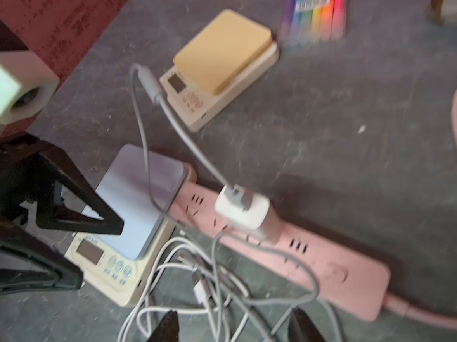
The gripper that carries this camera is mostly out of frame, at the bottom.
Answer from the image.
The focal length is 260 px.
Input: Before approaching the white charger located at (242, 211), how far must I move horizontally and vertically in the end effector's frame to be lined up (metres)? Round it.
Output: 0.01 metres to the right and 0.03 metres down
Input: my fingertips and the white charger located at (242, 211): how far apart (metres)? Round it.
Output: 0.12 metres
